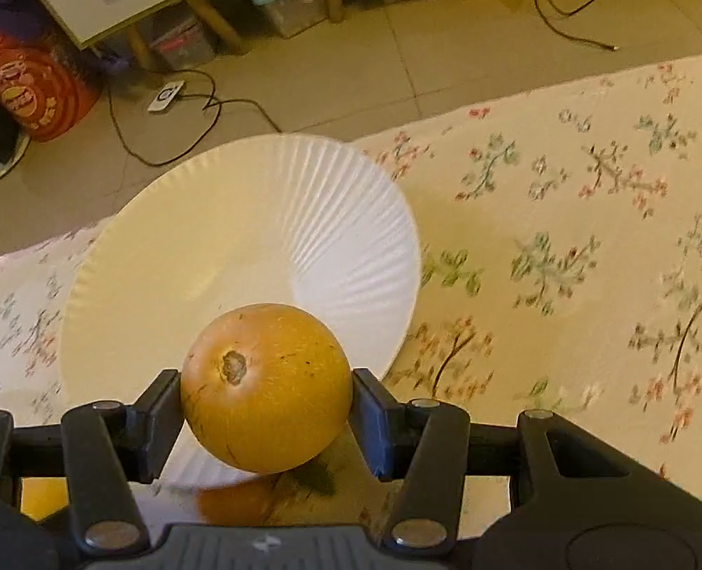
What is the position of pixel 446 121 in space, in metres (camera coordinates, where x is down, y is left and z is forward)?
(-0.105, -0.065, 0.326)

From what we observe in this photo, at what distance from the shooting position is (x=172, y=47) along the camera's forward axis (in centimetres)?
102.1

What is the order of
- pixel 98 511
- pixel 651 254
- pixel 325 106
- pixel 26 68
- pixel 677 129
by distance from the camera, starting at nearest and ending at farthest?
pixel 98 511
pixel 651 254
pixel 677 129
pixel 325 106
pixel 26 68

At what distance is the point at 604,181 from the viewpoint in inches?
10.49

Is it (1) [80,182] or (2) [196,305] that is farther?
(1) [80,182]

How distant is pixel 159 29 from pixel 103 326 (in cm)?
94.7

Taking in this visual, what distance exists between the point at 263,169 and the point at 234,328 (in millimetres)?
192

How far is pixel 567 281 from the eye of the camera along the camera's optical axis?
245 mm

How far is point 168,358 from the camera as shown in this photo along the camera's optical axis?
0.28m

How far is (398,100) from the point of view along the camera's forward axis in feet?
2.72

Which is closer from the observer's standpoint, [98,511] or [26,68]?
[98,511]

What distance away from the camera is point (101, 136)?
1067 millimetres

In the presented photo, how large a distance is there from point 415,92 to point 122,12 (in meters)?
0.61

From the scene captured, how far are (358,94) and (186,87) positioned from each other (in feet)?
1.41

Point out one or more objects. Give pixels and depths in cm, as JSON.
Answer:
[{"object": "bowl", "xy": [269, 207], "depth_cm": 30.4}, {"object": "orange-yellow fruit", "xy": [266, 388], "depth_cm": 12.7}]

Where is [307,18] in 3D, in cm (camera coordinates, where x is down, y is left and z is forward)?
(-56.6, 7.6, 100.6)

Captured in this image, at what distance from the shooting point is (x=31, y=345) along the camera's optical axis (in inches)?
12.84

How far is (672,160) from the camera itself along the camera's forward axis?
0.26 meters
